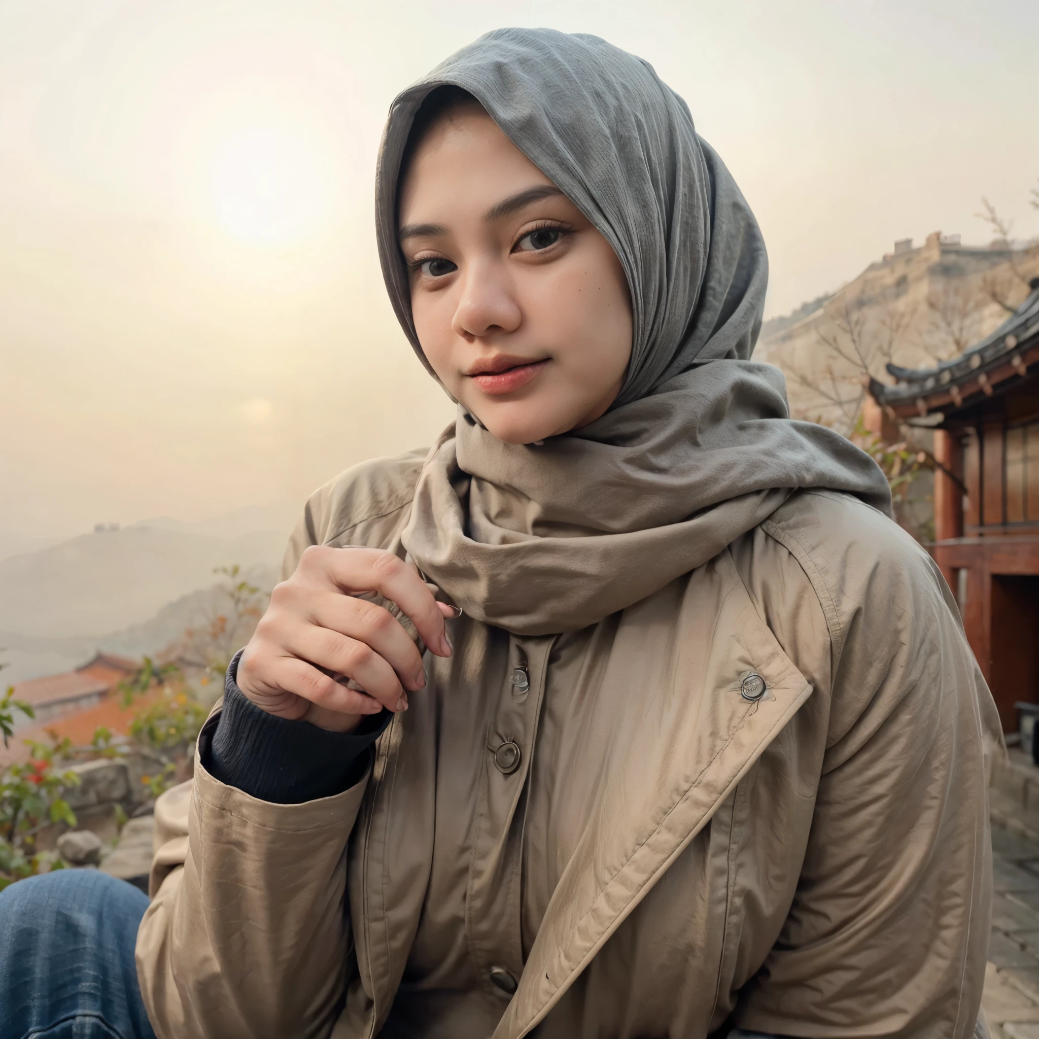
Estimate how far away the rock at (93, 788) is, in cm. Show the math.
Edge pixels: (63, 793), (131, 793)
Physical size ~ 26.3 cm
Size in the image = 131 - 63 = 68 px
Focal length ~ 730 px
Depth = focal length * physical size / size in the image = 730 * 26.3 / 68 = 282.3 cm
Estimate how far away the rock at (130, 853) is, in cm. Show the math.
Edge pixels: (152, 814), (142, 891)
Physical size ~ 27.2 cm
Size in the image = sqrt((152 - 142)**2 + (891 - 814)**2) = 78 px
Depth = focal length * physical size / size in the image = 730 * 27.2 / 78 = 254.6 cm
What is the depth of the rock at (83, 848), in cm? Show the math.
Edge pixels: (57, 847), (103, 847)
Physical size ~ 16.5 cm
Size in the image = 103 - 57 = 46 px
Depth = focal length * physical size / size in the image = 730 * 16.5 / 46 = 261.8 cm
